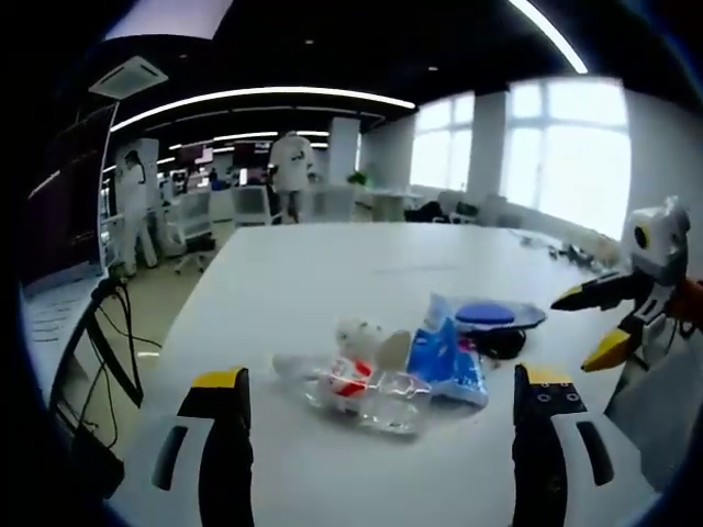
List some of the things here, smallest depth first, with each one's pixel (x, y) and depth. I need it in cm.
- clear plastic bottle: [393, 402]; 22.3 cm
- blue plastic packet: [452, 370]; 26.2 cm
- office chair: [190, 219]; 203.3 cm
- office chair: [252, 206]; 204.2 cm
- office chair: [321, 203]; 233.5 cm
- green potted plant: [360, 178]; 357.2 cm

